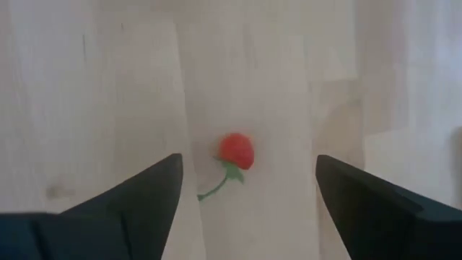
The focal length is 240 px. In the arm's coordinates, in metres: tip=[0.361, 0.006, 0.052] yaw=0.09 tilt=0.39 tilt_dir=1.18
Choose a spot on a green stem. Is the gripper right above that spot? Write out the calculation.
Green stem: pixel (233, 172)
Spot straight below the gripper: (229, 154)
Error right in the picture ≈ 0.004 m
Error up in the picture ≈ -0.013 m
Picture right, in the arm's axes = (cos(yaw), sin(yaw)) = (cos(0.09), sin(0.09)) = (0.996, 0.090)
Picture up, in the arm's axes = (-sin(yaw), cos(yaw)) = (-0.090, 0.996)
Move = error right * picture right + error up * picture up = 0.004 * (0.996, 0.090) + (-0.013) * (-0.090, 0.996) = (0.005, -0.013) m
Goal = tip + move = (0.361, 0.006) + (0.005, -0.013) = (0.366, -0.007) m
Length of the move = sqrt(0.005^2 + (-0.013)^2) = 0.014 m
Lined up (within 0.02 m)? 0.014 < 0.02, so yes
